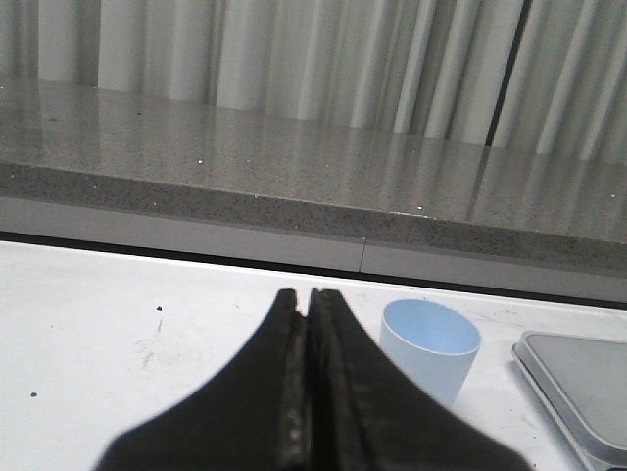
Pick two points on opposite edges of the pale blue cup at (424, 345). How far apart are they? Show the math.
Real size ≈ 6.8 cm
Edges: (382, 325), (470, 367)
Apparent size = sqrt((470 - 382)^2 + (367 - 325)^2) = 98 px
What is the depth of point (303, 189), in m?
0.62
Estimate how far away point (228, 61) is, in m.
1.12
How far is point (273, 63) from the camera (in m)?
1.16
